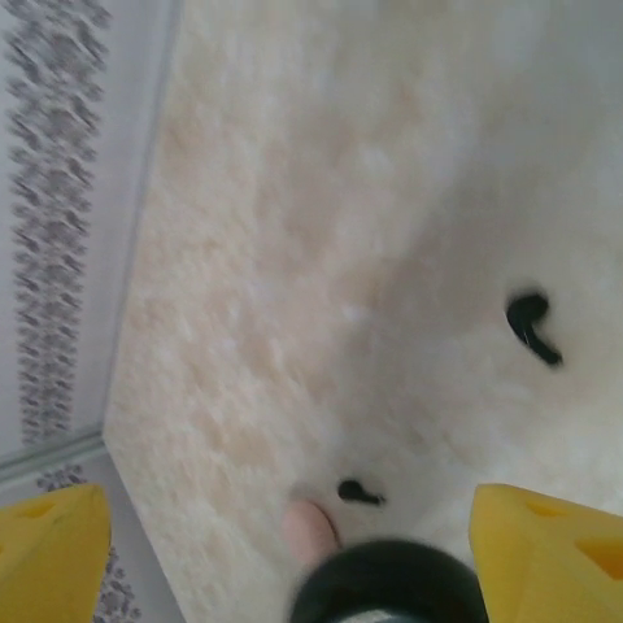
On a centred gripper, which side is a bumper pad against the black earbud at x=534, y=325 least needed, right or left? Answer: left
If the column index for the black earbud at x=534, y=325 were accidentally copied from the blurred pinkish bud, would it be too small or too large, with columns numbered left to right? Answer: too small
In a top-to-bottom list of what's in the photo, would the black earbud at x=534, y=325 be placed ahead of the blurred pinkish bud? Answer: yes
